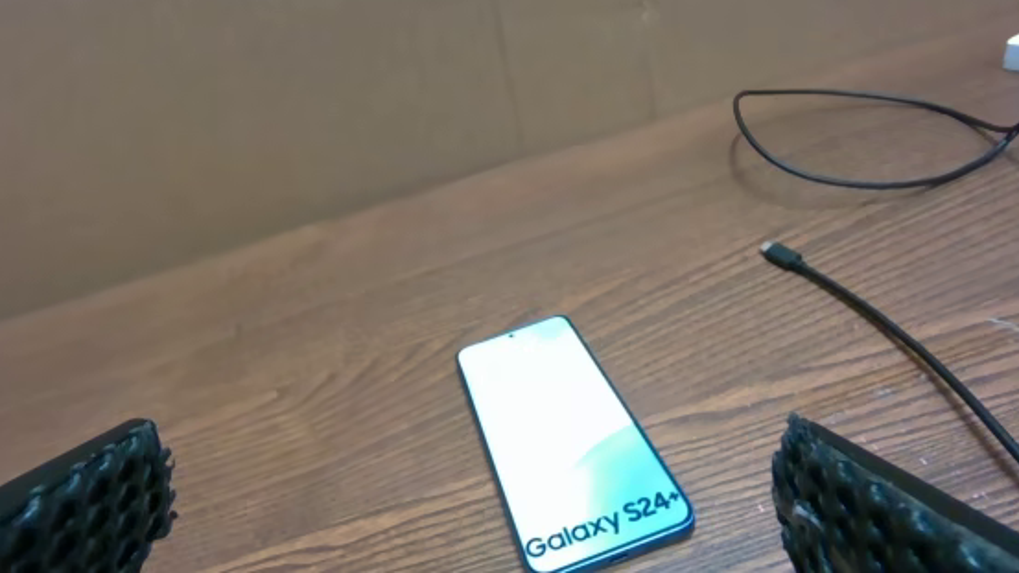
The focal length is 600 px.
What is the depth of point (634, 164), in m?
0.559
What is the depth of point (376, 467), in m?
0.323
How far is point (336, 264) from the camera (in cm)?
53.3
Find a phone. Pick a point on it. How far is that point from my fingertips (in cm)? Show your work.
Where the fingertips would meet: pixel (448, 454), depth ≈ 9.5 cm
Phone: pixel (597, 507), depth ≈ 26.1 cm
Forward = object depth − fingertip depth = 26.1 − 9.5 = 16.6 cm
Right of the fingertips ≈ 6.4 cm
Down from the fingertips ≈ 8.2 cm
Straight-line distance = √(forward² + right² + down²) = √(16.6² + 6.4² + 8.2²) = 19.6 cm
